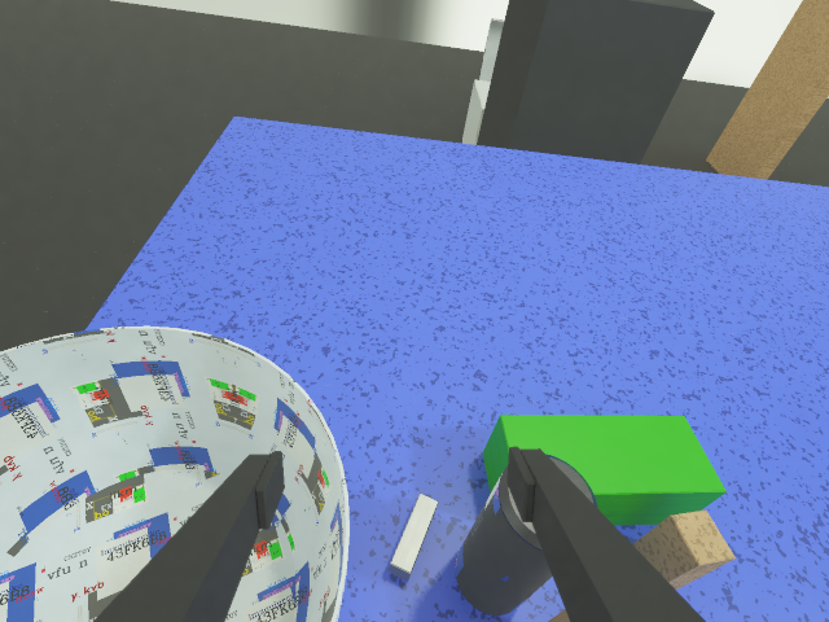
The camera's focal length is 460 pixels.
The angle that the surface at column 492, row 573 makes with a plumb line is 0°.
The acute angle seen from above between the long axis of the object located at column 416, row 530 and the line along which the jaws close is 65°.
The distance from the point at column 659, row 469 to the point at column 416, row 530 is 7 inches.
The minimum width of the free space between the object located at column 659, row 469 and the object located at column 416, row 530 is 2 inches.
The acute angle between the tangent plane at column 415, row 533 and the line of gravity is 90°.
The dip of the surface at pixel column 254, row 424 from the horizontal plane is 75°.
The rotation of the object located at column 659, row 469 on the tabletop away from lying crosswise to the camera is 4°.
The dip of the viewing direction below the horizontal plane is 44°.
